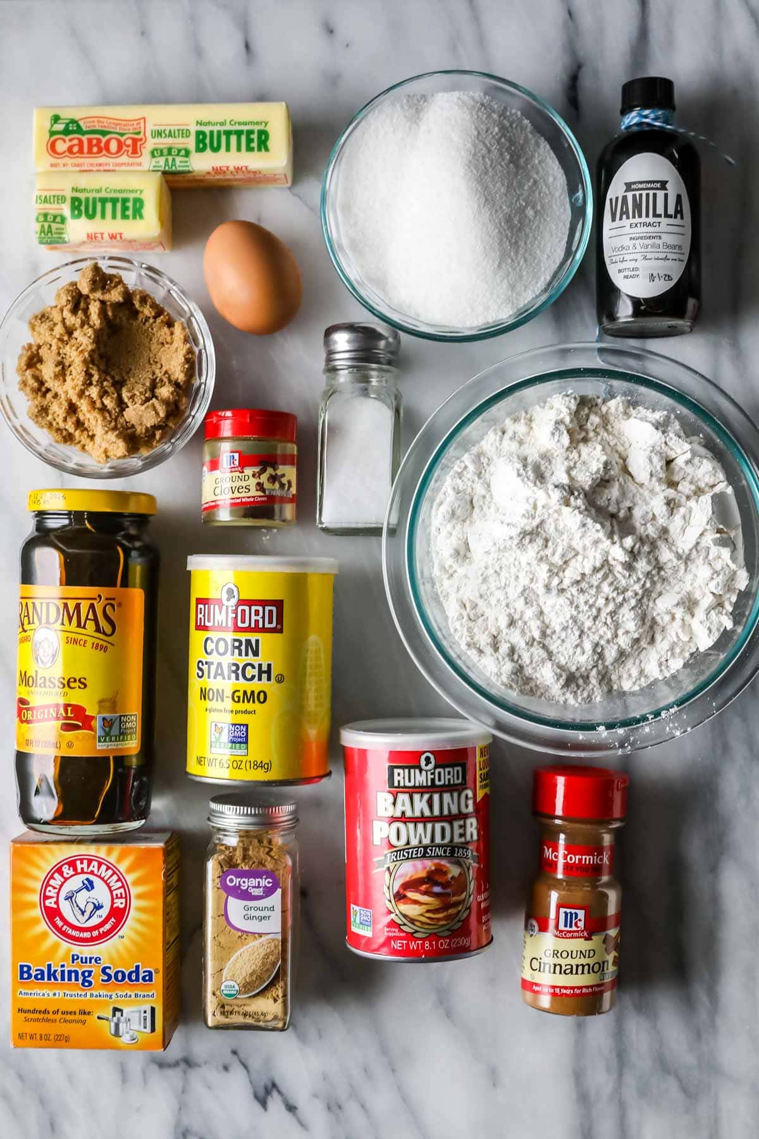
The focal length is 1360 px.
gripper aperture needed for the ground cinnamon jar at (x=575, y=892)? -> 4 centimeters.
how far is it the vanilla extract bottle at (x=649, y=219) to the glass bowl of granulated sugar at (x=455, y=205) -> 9 centimeters.
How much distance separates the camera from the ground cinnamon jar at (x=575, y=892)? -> 61 centimeters.
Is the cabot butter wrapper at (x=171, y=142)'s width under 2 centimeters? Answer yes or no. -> No.
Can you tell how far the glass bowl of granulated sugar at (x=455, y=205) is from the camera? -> 61 centimeters.
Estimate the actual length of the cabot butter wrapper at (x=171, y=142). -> 12 centimeters.
